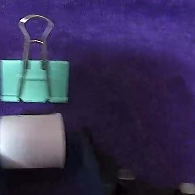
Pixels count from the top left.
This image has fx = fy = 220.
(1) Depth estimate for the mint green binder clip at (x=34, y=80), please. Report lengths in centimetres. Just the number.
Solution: 12.6
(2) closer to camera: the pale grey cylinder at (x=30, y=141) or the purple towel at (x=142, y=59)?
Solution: pale grey cylinder
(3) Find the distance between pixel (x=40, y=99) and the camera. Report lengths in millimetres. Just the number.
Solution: 131
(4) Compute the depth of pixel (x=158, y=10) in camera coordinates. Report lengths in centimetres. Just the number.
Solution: 19.1
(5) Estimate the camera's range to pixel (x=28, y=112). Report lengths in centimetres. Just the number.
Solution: 13.0
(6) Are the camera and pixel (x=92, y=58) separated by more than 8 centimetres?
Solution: yes
